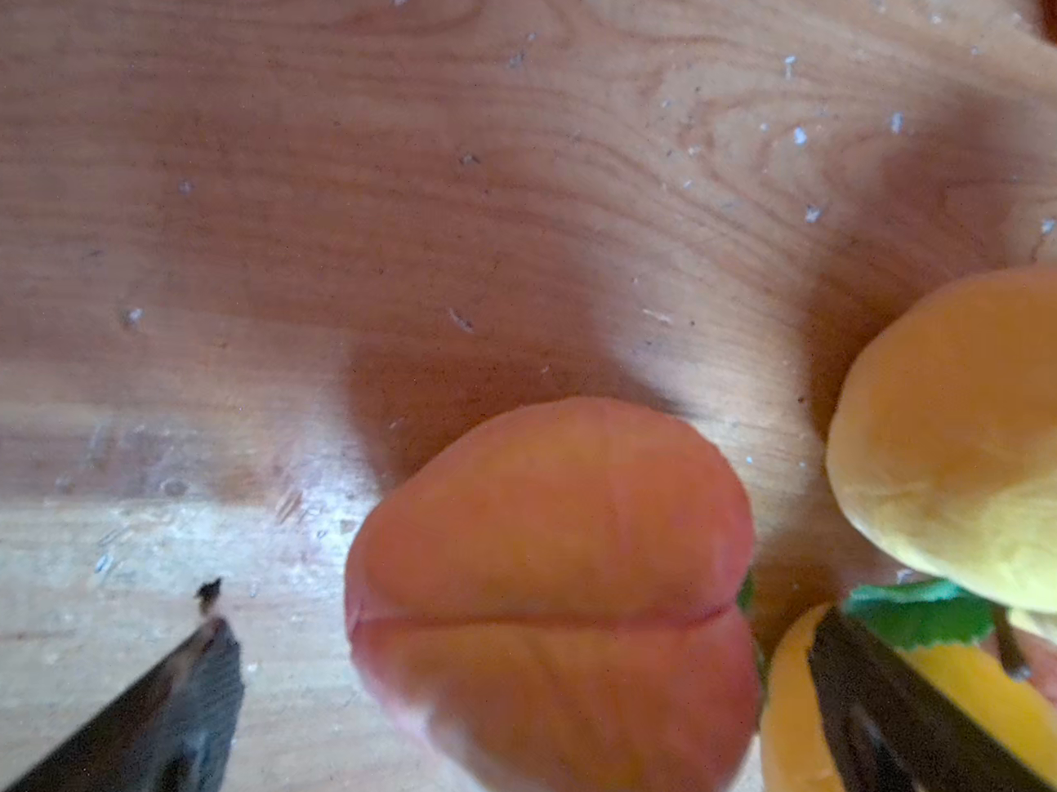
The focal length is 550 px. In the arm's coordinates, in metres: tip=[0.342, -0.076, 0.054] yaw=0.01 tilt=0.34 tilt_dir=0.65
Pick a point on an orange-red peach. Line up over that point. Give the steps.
Orange-red peach: at (551, 607)
Where the gripper would land: (508, 646)
Offset right in the image ≈ 0.002 m
Offset up in the image ≈ 0.021 m
Image right, in the arm's axes = (cos(yaw), sin(yaw)) = (cos(0.01), sin(0.01)) = (1.000, 0.010)
Image up, in the arm's axes = (-sin(yaw), cos(yaw)) = (-0.010, 1.000)
Move = offset right × image right + offset up × image up = 0.002 × (1.000, 0.010) + 0.021 × (-0.010, 1.000) = (0.002, 0.021) m
Target = tip + move = (0.342, -0.076) + (0.002, 0.021) = (0.344, -0.055) m
Length of the move = √(0.002² + 0.021²) = 0.021 m
Lined up before the move (within 0.02 m)? 0.021 ≥ 0.02, so no
